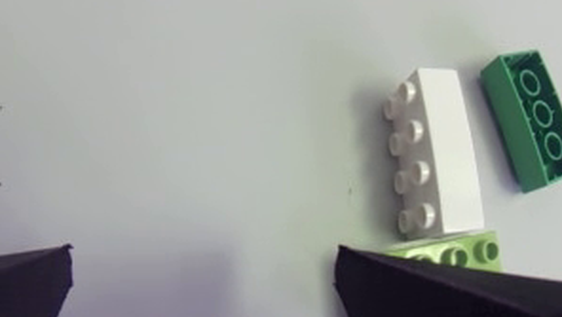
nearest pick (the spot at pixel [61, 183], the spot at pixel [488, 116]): the spot at pixel [61, 183]
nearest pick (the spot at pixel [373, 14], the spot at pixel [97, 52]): the spot at pixel [97, 52]
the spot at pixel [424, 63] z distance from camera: 19.9 centimetres
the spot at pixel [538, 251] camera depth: 18.3 centimetres
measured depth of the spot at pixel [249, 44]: 18.6 centimetres
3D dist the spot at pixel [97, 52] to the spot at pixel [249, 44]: 6.7 centimetres
